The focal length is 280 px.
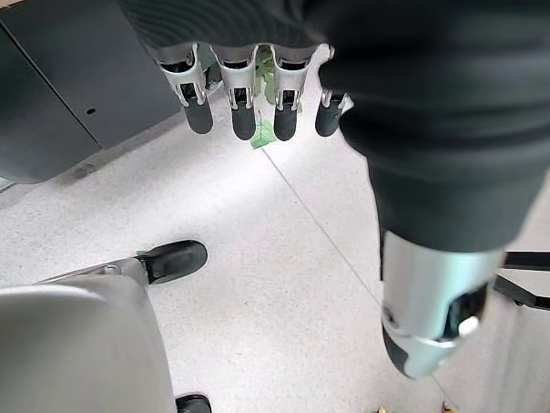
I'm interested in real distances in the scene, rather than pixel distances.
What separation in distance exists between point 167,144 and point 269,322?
43.8cm

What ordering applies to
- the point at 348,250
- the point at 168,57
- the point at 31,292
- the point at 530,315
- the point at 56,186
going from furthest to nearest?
the point at 530,315 → the point at 348,250 → the point at 56,186 → the point at 31,292 → the point at 168,57

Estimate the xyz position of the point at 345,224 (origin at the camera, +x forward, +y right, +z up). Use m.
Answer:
(0.687, 0.171, -0.045)

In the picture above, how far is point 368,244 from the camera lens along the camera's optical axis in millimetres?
692

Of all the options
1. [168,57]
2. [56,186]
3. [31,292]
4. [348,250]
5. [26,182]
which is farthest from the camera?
[348,250]

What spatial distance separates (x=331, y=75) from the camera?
0.207 ft

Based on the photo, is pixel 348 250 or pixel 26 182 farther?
pixel 348 250

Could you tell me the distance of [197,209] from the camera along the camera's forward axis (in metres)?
0.61

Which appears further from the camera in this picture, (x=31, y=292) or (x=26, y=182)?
(x=26, y=182)

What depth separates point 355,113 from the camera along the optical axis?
6.5 centimetres

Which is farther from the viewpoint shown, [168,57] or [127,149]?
[127,149]

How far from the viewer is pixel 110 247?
1.814 ft

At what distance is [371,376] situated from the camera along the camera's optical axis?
628 millimetres

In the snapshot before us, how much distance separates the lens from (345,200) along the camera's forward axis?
70.1cm

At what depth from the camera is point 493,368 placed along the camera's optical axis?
734 millimetres

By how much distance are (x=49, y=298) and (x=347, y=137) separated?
6.36 inches

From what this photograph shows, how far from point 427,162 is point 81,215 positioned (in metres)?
0.64

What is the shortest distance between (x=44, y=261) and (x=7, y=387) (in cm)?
53.1

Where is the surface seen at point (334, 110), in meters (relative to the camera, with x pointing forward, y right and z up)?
(0.160, 0.033, 0.053)

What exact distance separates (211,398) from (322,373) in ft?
0.77

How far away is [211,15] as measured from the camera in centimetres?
7.2

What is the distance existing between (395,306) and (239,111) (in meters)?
0.14

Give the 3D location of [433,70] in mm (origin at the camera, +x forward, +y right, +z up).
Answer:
(46, 25, 21)
